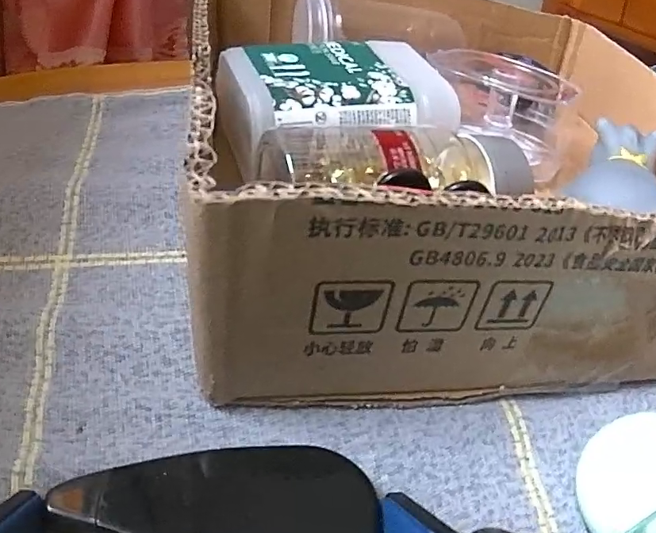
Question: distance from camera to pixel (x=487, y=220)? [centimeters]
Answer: ~13.6 cm

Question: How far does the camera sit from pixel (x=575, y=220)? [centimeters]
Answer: ~14.1 cm

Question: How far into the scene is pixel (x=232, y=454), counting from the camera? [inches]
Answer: ~5.6 in

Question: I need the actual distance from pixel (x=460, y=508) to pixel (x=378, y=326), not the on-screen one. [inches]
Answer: ~2.3 in

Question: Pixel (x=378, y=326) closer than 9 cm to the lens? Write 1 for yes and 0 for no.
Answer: 0

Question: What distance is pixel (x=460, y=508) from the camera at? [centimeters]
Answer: ~15.9 cm

